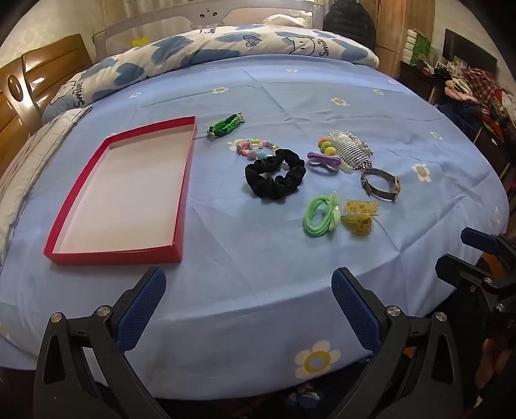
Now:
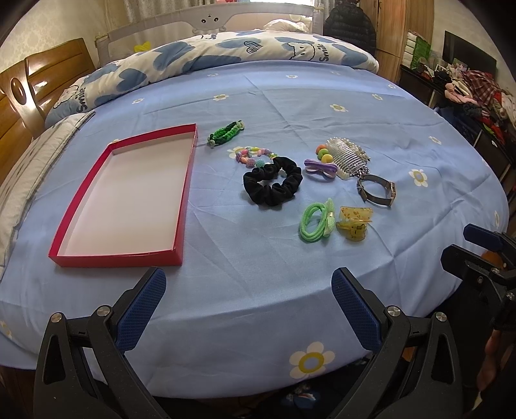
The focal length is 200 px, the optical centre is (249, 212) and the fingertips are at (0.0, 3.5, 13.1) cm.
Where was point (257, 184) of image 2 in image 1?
[260, 177]
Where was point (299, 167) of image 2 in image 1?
[302, 159]
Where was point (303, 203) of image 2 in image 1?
[307, 196]
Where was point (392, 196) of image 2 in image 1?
[397, 190]
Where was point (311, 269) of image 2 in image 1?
[316, 266]
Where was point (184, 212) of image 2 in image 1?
[183, 206]
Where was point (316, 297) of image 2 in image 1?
[322, 294]
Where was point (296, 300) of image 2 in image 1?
[301, 298]
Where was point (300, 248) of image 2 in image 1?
[305, 244]
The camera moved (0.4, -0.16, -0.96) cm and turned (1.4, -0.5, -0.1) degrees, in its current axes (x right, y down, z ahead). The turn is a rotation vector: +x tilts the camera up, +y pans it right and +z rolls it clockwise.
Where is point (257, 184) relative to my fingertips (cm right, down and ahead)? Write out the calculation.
Same point in image 1: (260, 177)
Lens distortion: small
Without the rotation = (260, 177) rotated by (-1.4, 0.5, 0.1) degrees = (262, 182)
Shift in x = 262 − 257 = 5 px, too small to triangulate
Depth ≈ 24.0 cm
Right of the camera = (x − centre x) × depth / focal length = (257 − 249) × 24.0 / 200 = 1.0 cm
Down from the camera = (y − centre y) × depth / focal length = (184 − 212) × 24.0 / 200 = -3.4 cm
From the fingertips = (right, down, depth) − fingertips = (1.0, -3.4, 24.0) − (0.0, 3.5, 13.1) = (1.0, -6.9, 10.9) cm
Between the fingers? no
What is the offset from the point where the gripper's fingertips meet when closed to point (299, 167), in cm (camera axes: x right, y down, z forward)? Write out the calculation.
Same point in image 1: (302, 159)
Lens distortion: small
Without the rotation = (302, 159) rotated by (-1.4, 0.5, 0.1) degrees = (304, 164)
Shift in x = 304 − 299 = 5 px, too small to triangulate
Depth ≈ 26.2 cm
Right of the camera ≈ 6.9 cm
Down from the camera ≈ -6.2 cm
From the fingertips = (right, down, depth) − fingertips = (6.9, -6.2, 26.2) − (0.0, 3.5, 13.1) = (6.9, -9.7, 13.1) cm
Between the fingers? no
